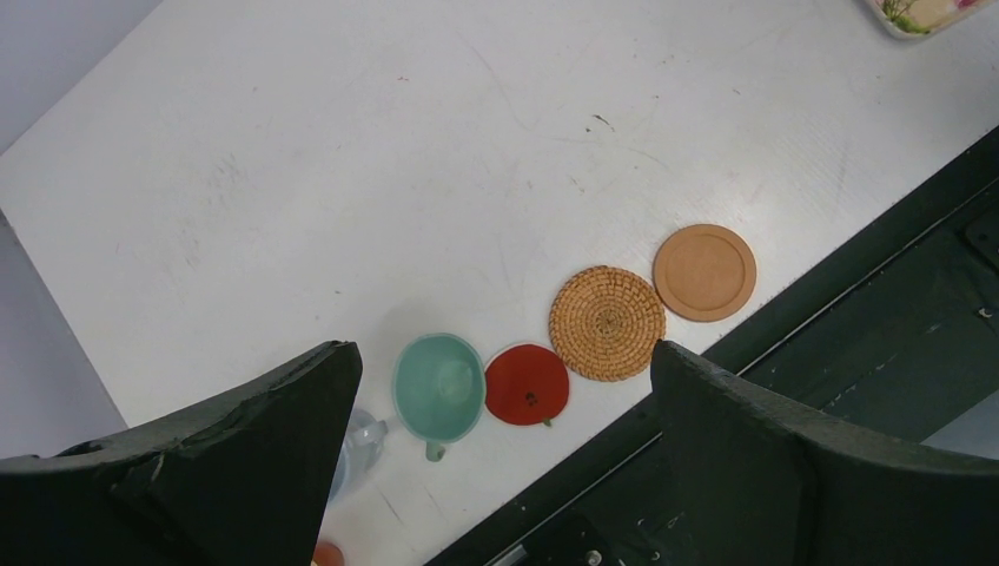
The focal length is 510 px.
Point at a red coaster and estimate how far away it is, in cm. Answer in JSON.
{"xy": [526, 372], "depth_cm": 49.5}
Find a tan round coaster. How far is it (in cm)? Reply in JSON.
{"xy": [608, 315], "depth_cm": 48.2}
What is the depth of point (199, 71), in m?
0.594
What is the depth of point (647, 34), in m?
0.500
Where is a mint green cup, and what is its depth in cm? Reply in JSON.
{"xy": [438, 382], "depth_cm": 50.5}
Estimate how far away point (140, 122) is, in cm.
60.5
